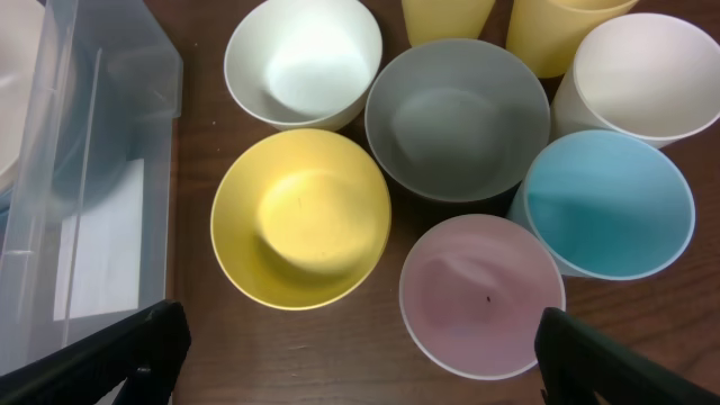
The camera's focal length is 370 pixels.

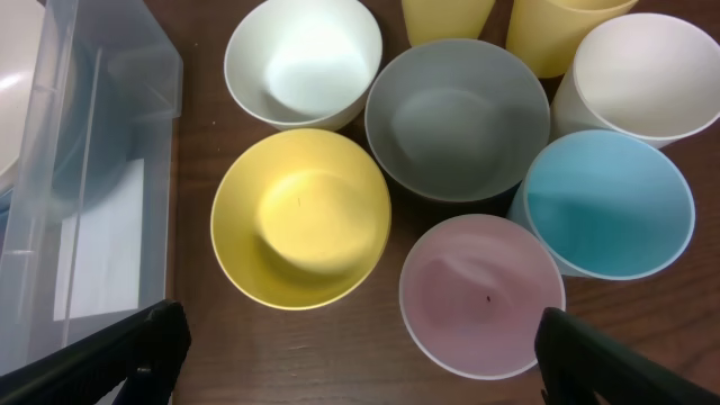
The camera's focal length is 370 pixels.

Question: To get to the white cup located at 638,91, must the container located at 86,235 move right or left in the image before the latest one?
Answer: Right

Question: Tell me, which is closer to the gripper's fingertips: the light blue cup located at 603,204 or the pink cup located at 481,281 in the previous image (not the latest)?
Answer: The pink cup

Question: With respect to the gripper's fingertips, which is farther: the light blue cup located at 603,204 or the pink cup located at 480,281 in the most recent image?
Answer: The light blue cup

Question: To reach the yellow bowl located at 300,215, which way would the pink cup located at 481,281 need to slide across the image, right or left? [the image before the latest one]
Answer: Left

